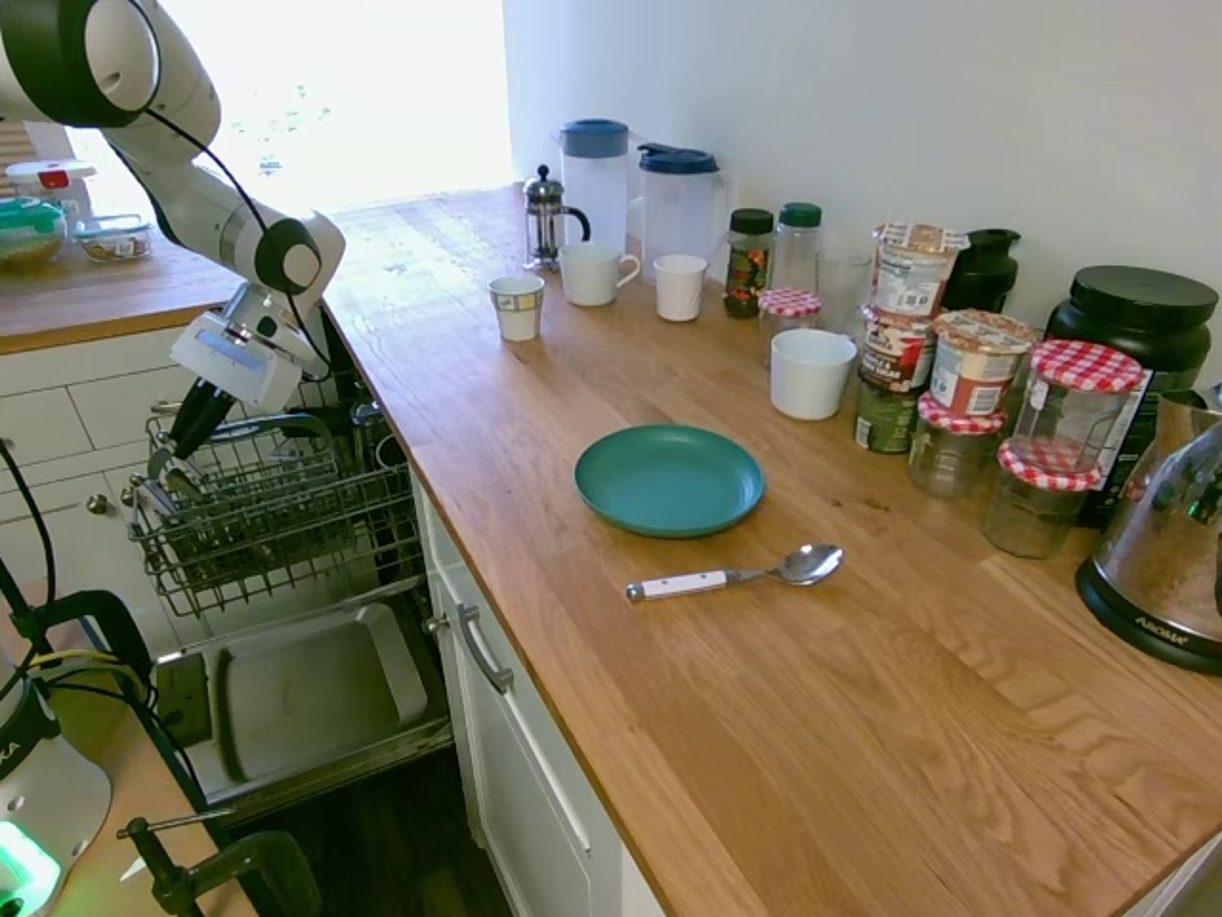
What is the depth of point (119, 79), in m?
0.48
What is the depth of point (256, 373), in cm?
90.4
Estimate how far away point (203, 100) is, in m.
0.65
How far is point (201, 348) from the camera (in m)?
0.96
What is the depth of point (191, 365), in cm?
95.5
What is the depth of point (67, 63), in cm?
45.9
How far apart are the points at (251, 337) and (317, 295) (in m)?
0.10
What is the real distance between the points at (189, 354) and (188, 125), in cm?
39.6
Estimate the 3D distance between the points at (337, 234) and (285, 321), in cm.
13.2
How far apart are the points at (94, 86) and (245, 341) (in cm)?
48.0
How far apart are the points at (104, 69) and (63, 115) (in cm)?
4.5
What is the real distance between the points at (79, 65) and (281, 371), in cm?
46.8
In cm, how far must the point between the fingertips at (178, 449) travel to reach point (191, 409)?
5.3
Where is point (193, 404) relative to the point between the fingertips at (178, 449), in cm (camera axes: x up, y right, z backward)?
5.8, 1.8, -0.2
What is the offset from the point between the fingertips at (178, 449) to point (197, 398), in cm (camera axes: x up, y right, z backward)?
6.5, 2.2, -0.3
